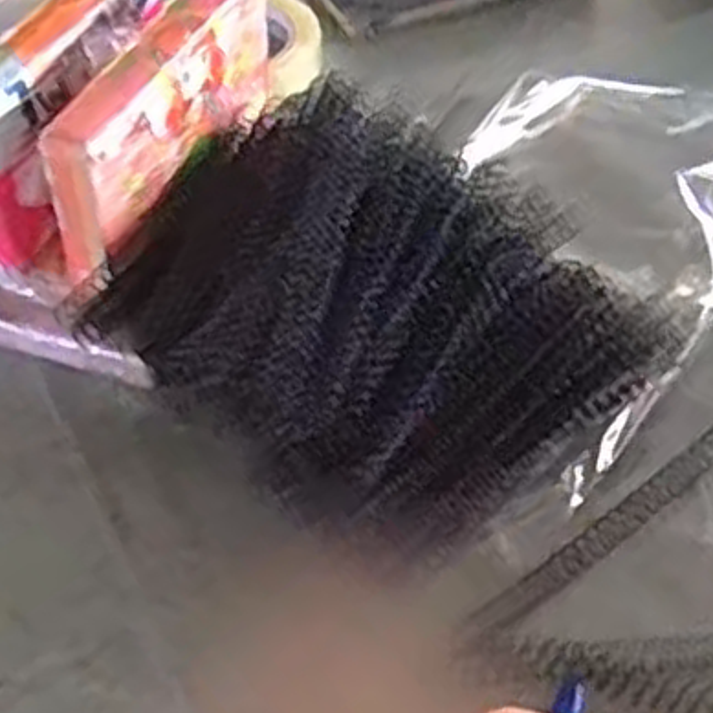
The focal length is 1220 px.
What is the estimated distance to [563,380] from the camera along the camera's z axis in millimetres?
489

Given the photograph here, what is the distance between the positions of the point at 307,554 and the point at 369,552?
2.3 cm

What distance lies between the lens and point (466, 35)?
73.1 cm

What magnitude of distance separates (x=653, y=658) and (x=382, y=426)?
0.430ft

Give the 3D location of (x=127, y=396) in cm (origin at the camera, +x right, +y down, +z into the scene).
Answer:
(-9.7, 1.7, 52.7)

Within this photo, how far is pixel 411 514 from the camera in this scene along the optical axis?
0.466 meters

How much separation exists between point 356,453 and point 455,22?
36.7 cm

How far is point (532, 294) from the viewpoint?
501 mm

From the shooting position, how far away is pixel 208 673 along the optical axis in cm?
45.0

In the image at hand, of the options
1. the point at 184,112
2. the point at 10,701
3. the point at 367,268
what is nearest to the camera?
the point at 10,701

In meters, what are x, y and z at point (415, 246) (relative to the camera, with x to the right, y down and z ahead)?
(0.024, -0.045, 0.494)

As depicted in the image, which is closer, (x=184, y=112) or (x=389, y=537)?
(x=389, y=537)

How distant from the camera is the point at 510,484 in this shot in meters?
0.477

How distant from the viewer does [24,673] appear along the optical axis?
443 mm

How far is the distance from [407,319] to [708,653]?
16.7cm

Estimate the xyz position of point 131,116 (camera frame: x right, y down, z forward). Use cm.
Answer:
(-9.1, -9.7, 49.5)

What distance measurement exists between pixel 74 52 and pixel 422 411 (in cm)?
22.2

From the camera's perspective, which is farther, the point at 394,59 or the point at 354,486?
the point at 394,59

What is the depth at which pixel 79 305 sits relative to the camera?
1.651 feet

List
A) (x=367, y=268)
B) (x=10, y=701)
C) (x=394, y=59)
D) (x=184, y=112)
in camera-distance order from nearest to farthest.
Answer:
(x=10, y=701), (x=367, y=268), (x=184, y=112), (x=394, y=59)

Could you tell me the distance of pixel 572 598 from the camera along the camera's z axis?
0.452m

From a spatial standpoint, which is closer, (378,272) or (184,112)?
(378,272)

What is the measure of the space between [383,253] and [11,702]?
213 millimetres
